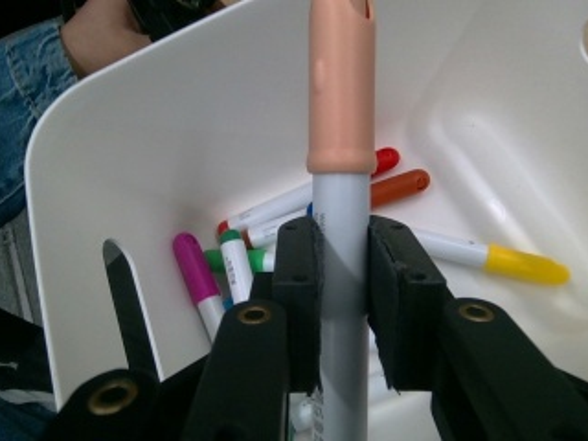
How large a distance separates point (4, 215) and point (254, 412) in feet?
1.160

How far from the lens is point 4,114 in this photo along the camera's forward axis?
29.8cm

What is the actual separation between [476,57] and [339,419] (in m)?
0.223

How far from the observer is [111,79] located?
6.69 inches

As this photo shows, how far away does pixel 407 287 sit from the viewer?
7.2 cm

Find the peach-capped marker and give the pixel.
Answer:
(340,90)

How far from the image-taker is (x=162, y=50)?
169 mm

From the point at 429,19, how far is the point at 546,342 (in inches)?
7.71

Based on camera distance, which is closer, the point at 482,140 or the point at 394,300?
the point at 394,300

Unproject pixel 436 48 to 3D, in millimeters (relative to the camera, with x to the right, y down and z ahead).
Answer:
(83, -100, 229)

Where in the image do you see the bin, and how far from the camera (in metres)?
[193,118], 0.207 metres

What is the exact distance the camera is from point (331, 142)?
9.3cm

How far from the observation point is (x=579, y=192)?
22.5 cm

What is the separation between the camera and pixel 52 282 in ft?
0.469

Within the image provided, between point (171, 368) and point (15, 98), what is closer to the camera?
point (171, 368)

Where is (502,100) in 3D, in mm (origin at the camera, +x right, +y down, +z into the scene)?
(132, -76, 247)

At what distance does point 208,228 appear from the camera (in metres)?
0.280

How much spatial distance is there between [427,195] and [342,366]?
200mm

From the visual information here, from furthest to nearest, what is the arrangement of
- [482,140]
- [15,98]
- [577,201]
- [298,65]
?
1. [15,98]
2. [482,140]
3. [577,201]
4. [298,65]
